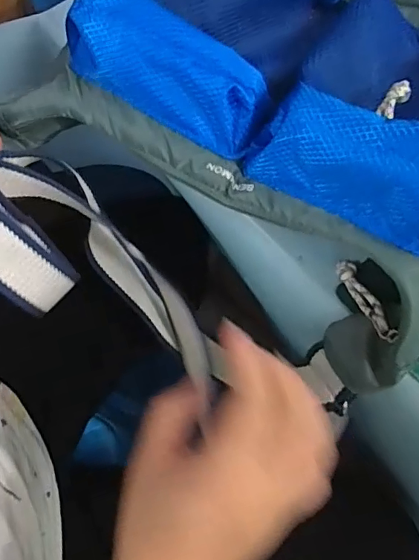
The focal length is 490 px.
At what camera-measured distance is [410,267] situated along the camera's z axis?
28.0 centimetres

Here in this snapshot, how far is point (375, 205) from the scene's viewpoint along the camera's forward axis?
0.955 ft

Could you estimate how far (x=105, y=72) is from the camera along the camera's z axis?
11.87 inches

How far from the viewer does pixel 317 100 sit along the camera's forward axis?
28.7 cm

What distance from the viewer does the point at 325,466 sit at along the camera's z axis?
26.9 centimetres

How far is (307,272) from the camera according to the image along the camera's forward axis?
0.34 meters

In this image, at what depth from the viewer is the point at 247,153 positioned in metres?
0.32

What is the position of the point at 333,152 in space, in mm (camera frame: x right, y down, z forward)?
(71, -78, 285)

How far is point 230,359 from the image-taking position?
0.26 metres

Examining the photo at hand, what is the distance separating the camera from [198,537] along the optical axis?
235 mm

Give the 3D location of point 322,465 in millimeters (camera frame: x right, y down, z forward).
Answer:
(56, 92, 267)
